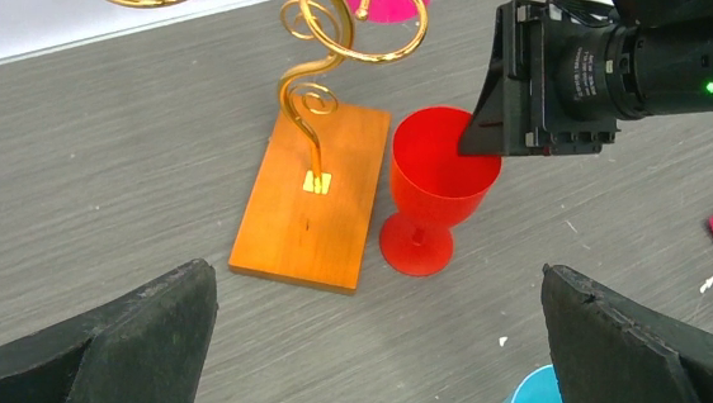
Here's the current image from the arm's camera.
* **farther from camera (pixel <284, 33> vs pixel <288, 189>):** pixel <284, 33>
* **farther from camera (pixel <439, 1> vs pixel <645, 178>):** pixel <439, 1>
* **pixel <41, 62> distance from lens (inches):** 25.3
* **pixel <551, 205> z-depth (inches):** 23.0
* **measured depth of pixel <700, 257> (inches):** 22.1
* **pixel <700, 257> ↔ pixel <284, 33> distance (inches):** 21.5
